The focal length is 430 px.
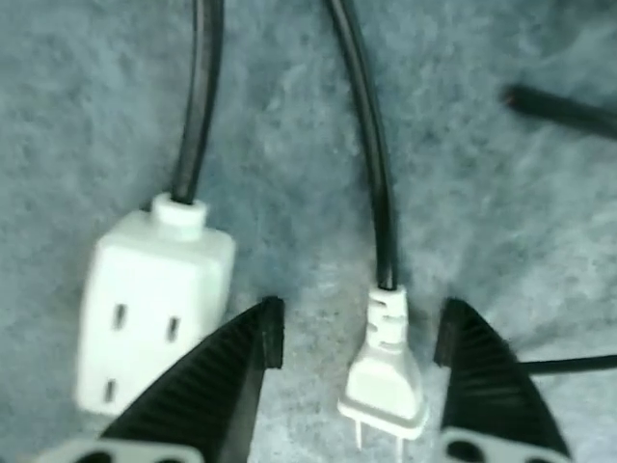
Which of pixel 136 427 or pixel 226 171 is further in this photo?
pixel 226 171

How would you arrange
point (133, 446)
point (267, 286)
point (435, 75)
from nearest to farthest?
1. point (133, 446)
2. point (435, 75)
3. point (267, 286)

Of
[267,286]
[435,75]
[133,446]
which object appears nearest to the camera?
[133,446]

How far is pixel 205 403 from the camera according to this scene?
85 millimetres

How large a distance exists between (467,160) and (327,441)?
0.317 ft

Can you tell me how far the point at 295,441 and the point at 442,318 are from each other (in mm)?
63

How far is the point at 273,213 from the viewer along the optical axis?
0.11 metres

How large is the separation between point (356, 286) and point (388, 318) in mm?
12

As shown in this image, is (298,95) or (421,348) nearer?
(298,95)

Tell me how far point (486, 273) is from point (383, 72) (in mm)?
58

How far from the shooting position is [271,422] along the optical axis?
0.444ft

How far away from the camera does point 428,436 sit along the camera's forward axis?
139mm

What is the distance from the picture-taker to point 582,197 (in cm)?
10.6

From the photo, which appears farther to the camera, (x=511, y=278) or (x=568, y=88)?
(x=511, y=278)

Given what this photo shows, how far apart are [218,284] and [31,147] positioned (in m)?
0.05

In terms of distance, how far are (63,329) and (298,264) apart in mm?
67

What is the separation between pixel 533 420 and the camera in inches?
3.15

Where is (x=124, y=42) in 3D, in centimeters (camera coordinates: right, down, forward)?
(-4.0, -3.9, 9.0)

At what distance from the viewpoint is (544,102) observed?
0.314 ft

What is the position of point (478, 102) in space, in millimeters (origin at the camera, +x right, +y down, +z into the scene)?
(35, -29, 96)

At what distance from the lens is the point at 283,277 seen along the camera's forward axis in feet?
0.37

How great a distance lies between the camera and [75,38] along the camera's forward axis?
90mm

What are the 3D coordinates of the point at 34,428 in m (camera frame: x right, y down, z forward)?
(-0.088, 0.061, 0.134)
